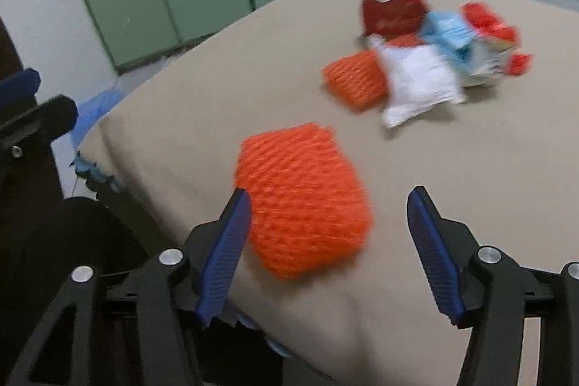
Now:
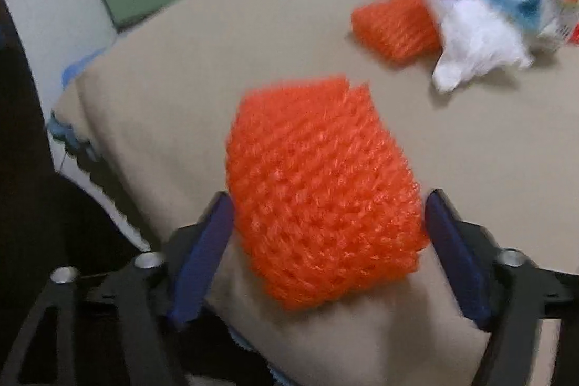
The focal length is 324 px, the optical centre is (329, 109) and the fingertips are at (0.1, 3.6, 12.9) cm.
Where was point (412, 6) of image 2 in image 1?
[370, 61]
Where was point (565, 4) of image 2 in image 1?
[496, 48]
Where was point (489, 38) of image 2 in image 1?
[430, 83]
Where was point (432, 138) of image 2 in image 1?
[382, 164]
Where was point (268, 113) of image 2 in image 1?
[261, 150]
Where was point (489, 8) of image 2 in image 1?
[436, 54]
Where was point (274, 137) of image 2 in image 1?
[266, 165]
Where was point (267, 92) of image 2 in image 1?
[259, 136]
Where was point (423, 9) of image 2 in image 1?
[376, 64]
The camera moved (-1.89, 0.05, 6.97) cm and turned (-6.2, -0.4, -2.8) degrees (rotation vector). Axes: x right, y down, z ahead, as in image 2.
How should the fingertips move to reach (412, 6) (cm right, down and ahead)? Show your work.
Same point in image 1: (370, 61)
Lens distortion: too large to triangulate
Estimated depth ≈ 24.3 cm
Right of the camera ≈ 6.6 cm
Down from the camera ≈ -8.2 cm
Offset = (right, down, depth) - fingertips = (6.6, -8.2, 24.3) - (0.1, 3.6, 12.9) = (6.5, -11.8, 11.4) cm
Between the fingers? no
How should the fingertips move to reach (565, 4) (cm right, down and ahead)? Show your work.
Same point in image 1: (496, 48)
Lens distortion: too large to triangulate
Estimated depth ≈ 18.6 cm
Right of the camera ≈ 17.8 cm
Down from the camera ≈ -7.9 cm
Offset = (right, down, depth) - fingertips = (17.8, -7.9, 18.6) - (0.1, 3.6, 12.9) = (17.7, -11.5, 5.7) cm
Between the fingers? no
